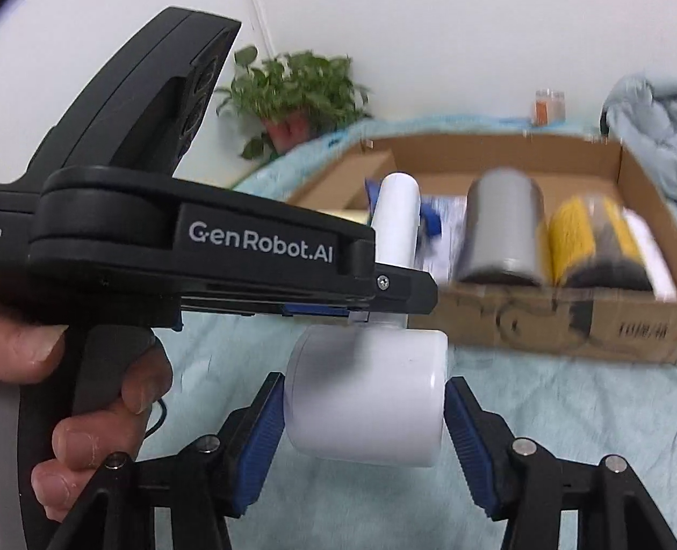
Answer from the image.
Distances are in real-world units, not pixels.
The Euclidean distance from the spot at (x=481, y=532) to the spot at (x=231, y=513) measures 17 cm.
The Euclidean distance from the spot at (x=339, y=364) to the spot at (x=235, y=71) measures 117 cm.
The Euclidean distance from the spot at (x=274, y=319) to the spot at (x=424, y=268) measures 17 cm.
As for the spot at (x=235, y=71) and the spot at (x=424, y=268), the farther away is the spot at (x=235, y=71).
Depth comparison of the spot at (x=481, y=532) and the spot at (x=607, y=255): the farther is the spot at (x=607, y=255).
